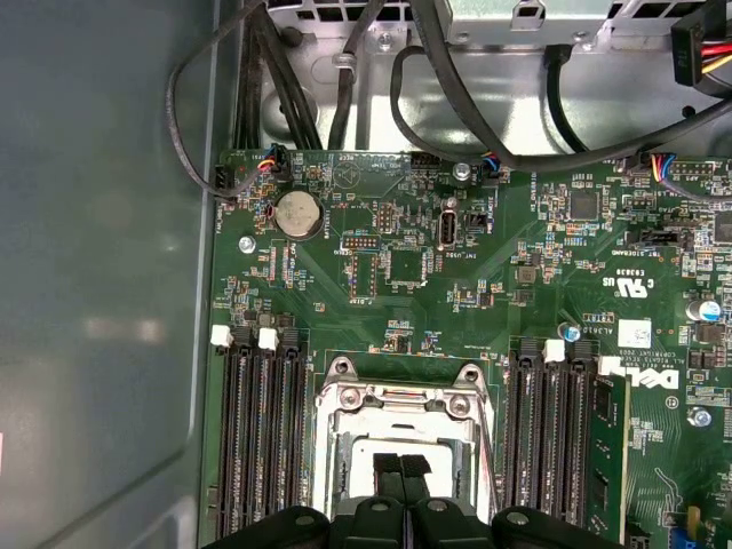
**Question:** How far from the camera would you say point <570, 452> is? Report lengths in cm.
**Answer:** 18.6 cm.

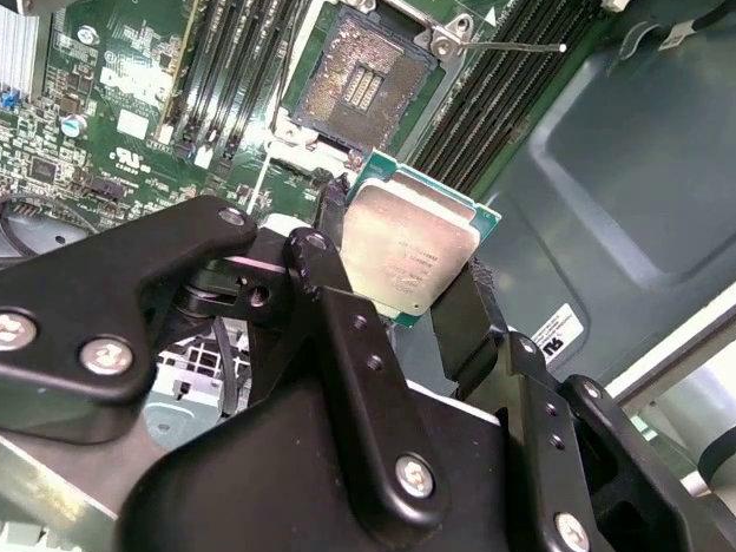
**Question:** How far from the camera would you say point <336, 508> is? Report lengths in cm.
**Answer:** 6.1 cm.

